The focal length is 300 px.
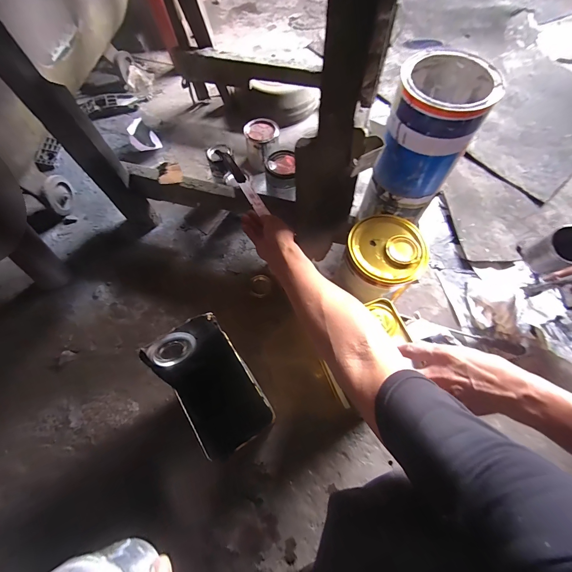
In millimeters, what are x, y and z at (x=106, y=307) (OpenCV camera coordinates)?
(-466, 56, 772)

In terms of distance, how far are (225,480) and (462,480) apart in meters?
0.545

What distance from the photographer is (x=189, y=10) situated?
2.678 feet

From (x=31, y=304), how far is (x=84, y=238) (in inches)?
8.75

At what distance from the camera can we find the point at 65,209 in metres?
0.856

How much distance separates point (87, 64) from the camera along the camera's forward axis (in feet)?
2.793

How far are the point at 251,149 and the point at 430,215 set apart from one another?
580 millimetres

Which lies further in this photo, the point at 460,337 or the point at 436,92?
the point at 460,337

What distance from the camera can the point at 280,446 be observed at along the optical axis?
0.639 meters

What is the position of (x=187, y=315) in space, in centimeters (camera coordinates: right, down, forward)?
(-25.1, 7.5, 75.8)

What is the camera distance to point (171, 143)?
40.14 inches

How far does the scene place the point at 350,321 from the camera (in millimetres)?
373

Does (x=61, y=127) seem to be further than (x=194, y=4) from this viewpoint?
No

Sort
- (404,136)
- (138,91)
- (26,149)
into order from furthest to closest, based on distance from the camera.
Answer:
(138,91) > (26,149) > (404,136)

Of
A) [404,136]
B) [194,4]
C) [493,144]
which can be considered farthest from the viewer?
[493,144]

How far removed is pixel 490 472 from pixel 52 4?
3.836 feet

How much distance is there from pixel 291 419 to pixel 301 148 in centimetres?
54.9

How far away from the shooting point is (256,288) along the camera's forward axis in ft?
2.586

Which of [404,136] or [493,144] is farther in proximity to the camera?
[493,144]

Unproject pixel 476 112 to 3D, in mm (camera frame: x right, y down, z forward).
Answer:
(314, -285, 490)

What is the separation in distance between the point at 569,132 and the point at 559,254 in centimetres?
74.3

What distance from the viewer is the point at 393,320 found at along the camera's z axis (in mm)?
492

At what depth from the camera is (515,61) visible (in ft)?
3.810
